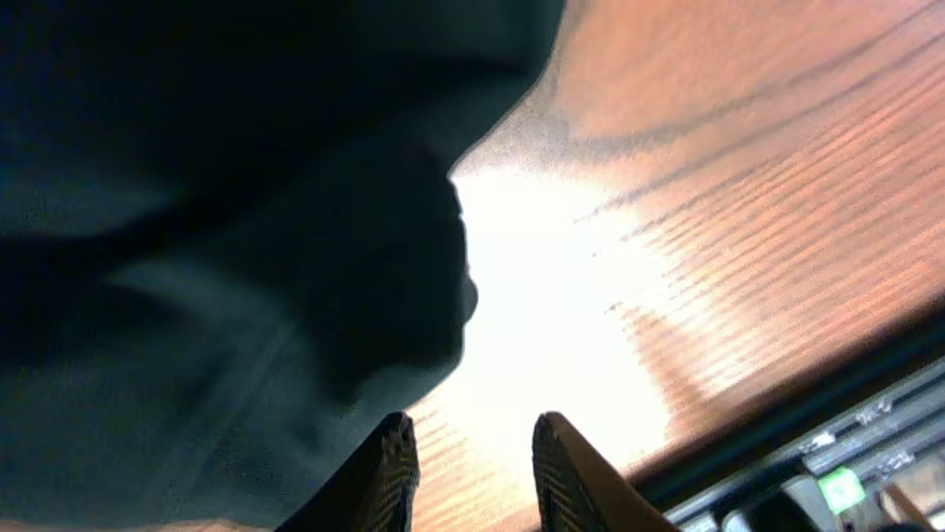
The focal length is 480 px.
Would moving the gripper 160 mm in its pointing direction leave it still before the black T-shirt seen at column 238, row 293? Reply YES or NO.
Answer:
NO
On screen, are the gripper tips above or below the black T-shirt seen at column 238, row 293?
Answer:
below
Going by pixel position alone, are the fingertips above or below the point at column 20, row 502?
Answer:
above
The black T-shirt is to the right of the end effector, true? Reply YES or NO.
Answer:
NO
